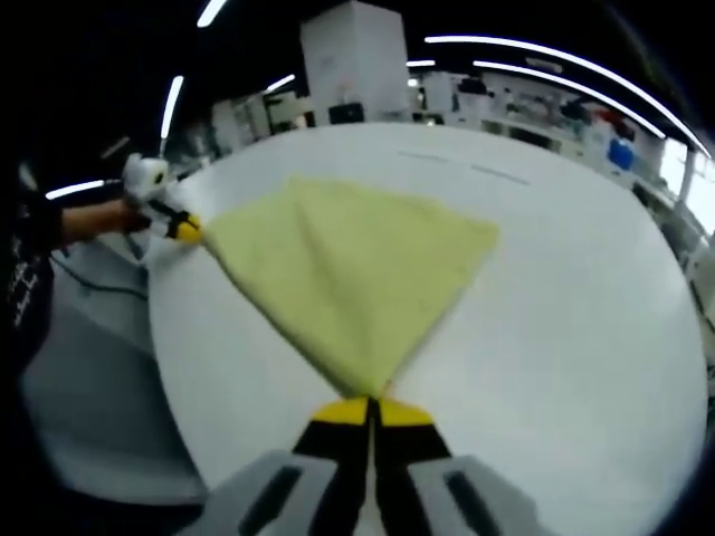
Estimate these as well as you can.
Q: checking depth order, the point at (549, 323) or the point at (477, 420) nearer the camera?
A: The point at (477, 420)
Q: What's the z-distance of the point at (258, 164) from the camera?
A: Around 0.639 meters
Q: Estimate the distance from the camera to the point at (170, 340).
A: Around 0.177 meters
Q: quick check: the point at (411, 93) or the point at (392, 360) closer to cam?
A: The point at (392, 360)
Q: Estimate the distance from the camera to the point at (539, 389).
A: Around 0.102 meters
